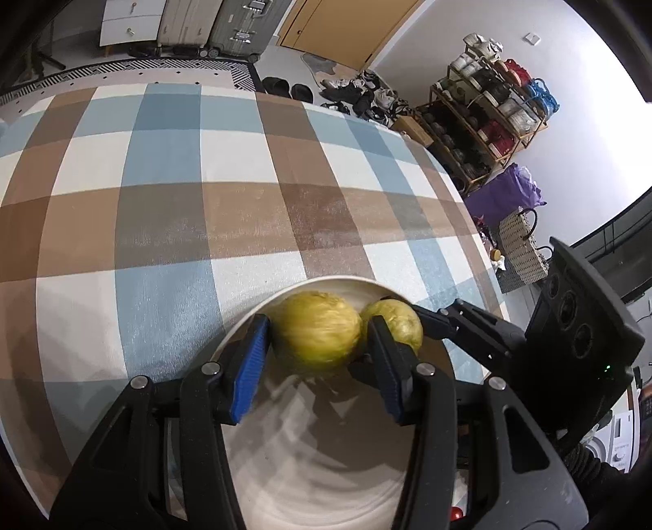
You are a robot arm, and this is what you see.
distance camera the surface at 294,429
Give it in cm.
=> 12.4 cm
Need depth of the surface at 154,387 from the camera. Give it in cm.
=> 6.7 cm
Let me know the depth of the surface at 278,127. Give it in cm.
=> 23.9 cm
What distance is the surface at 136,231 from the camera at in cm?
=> 13.0 cm
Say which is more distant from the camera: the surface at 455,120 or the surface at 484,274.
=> the surface at 455,120
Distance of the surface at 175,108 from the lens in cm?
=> 18.4 cm
